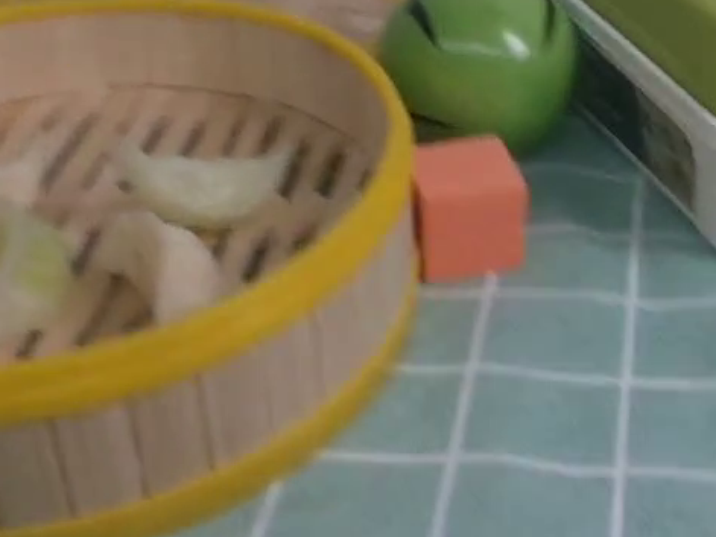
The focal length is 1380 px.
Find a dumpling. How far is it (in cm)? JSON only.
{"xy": [151, 251], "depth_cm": 40.1}
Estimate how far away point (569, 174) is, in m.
0.52
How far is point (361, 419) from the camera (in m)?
0.41
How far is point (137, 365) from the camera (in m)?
0.34
